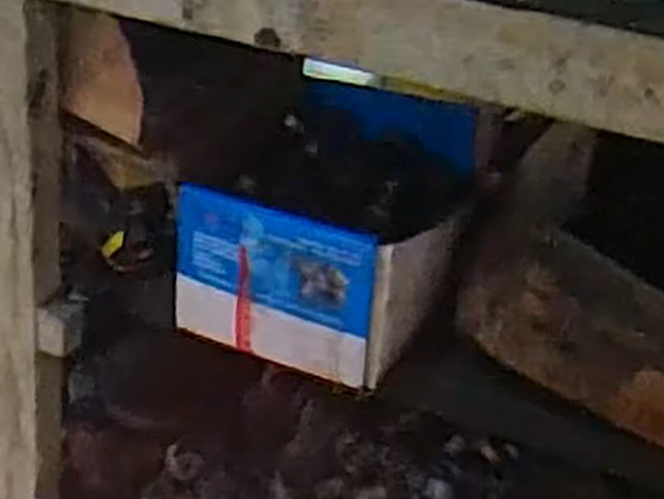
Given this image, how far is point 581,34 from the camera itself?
0.659m

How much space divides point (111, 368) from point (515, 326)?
1.842 feet

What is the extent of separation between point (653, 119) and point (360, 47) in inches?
7.72

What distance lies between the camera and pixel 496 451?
41.45 inches

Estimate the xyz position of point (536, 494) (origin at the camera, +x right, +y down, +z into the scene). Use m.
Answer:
(0.197, 0.237, 1.055)

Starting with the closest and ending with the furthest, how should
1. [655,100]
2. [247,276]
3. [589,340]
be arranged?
[655,100] < [589,340] < [247,276]

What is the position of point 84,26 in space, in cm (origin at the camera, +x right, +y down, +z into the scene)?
(-19.5, -17.6, 85.4)

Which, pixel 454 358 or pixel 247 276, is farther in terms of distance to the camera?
pixel 454 358

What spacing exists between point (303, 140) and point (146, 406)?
0.387m

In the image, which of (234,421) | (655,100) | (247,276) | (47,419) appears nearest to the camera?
(655,100)

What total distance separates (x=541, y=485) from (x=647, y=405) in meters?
0.271

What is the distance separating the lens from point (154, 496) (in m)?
1.005

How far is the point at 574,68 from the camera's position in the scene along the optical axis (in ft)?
2.200

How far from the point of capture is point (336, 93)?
1.109 meters

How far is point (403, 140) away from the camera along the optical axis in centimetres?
101.5

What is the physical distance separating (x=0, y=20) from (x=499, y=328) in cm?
45.2

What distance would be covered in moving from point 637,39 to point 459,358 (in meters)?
0.459

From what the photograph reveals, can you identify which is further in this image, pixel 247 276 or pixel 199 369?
pixel 199 369

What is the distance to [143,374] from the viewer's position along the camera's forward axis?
123.8 centimetres

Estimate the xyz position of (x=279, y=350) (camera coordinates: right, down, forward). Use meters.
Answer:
(-0.043, 0.083, 0.899)

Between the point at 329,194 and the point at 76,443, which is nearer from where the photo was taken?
the point at 329,194

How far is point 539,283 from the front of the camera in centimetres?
80.1

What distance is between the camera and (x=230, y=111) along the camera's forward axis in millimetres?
979
